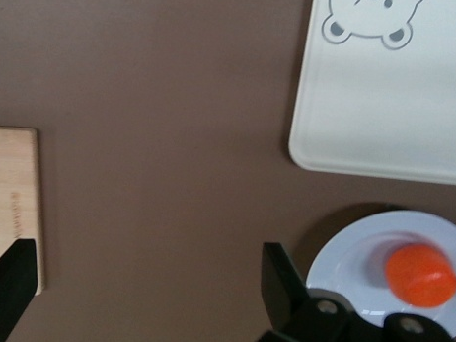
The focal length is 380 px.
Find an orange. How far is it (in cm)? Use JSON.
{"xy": [421, 278], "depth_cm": 44.7}
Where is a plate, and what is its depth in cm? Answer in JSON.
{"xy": [346, 268], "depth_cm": 50.4}
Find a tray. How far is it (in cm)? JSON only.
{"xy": [391, 102], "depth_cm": 46.1}
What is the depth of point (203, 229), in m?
0.52
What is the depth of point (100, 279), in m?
0.54
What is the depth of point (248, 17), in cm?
44.8
